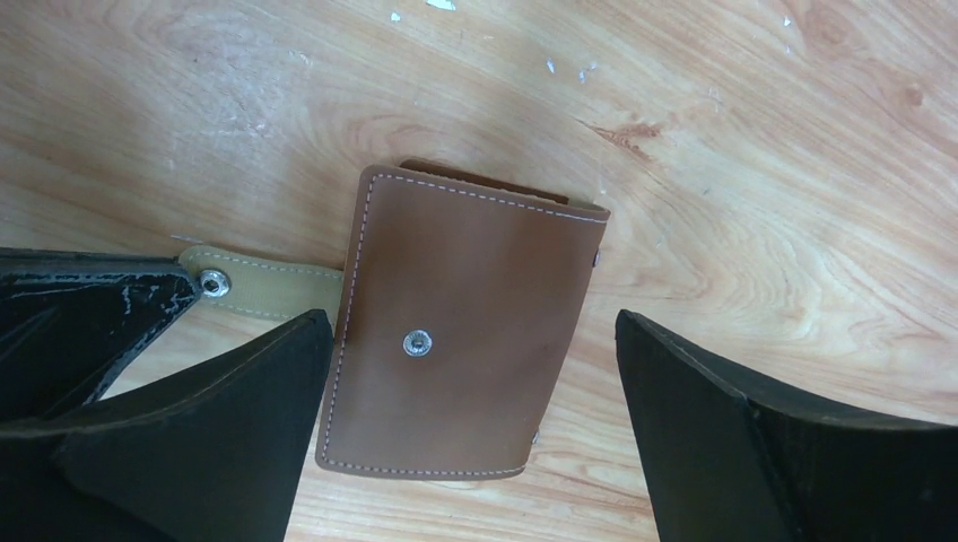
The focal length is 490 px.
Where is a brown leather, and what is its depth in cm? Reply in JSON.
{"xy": [470, 259], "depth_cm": 14.6}
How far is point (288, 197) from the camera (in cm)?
14.8
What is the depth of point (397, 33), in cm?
13.9
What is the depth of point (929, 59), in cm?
17.3
